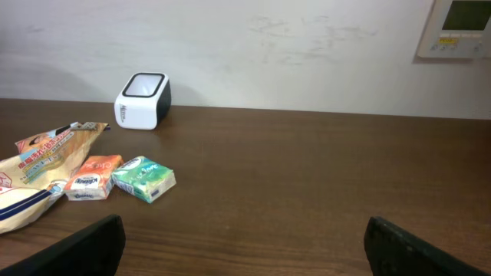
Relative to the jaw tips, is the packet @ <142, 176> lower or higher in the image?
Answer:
higher
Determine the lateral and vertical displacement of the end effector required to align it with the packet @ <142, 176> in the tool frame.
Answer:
left: 0.143 m, then down: 0.123 m
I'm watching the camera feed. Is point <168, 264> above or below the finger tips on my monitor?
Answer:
below
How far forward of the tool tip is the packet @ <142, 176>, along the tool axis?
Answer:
0.220 m
